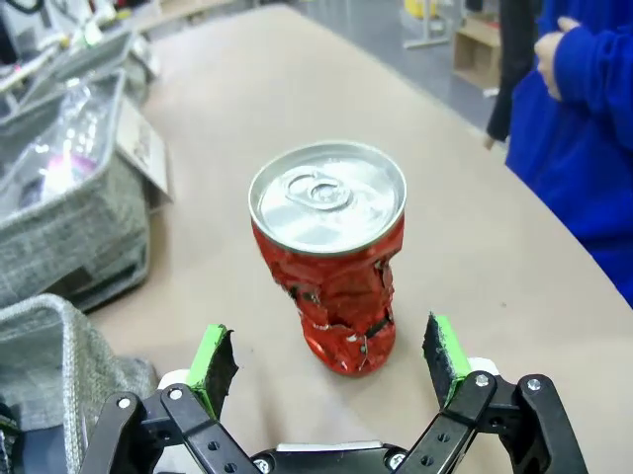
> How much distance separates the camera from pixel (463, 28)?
69.0 inches
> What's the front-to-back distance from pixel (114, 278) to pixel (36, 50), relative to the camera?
55.5 inches
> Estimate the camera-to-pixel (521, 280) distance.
8.7 inches
